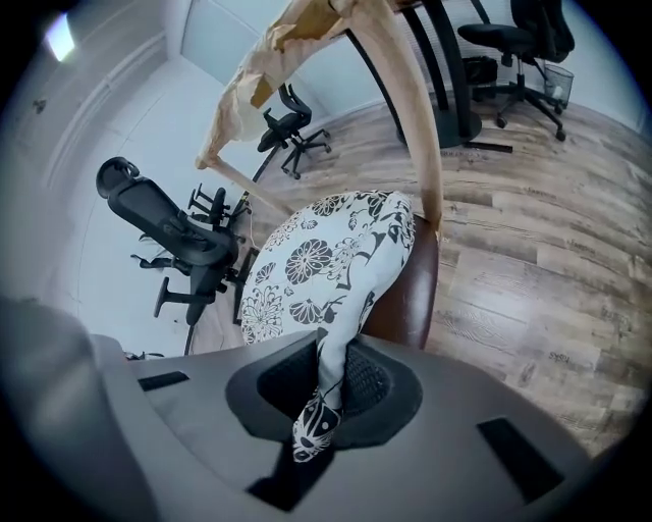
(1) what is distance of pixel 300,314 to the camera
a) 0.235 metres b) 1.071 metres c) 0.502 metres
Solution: a)
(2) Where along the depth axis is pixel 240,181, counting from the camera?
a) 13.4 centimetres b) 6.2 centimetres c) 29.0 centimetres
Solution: c)
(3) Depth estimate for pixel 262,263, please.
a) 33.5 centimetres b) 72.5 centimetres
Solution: a)
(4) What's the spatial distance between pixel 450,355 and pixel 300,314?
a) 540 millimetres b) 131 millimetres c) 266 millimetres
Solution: a)
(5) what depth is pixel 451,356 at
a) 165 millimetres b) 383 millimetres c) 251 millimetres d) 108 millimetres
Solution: b)
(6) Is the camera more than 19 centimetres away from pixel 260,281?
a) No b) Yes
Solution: b)
